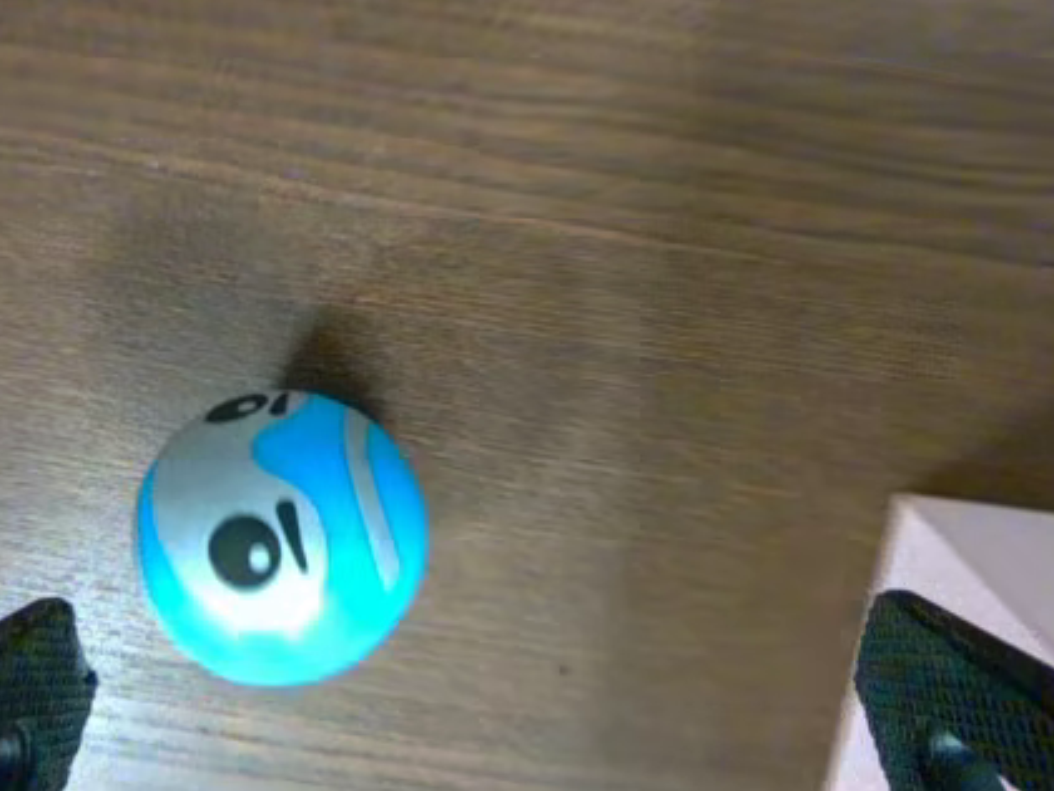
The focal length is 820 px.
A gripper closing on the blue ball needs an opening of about 2.1 in.
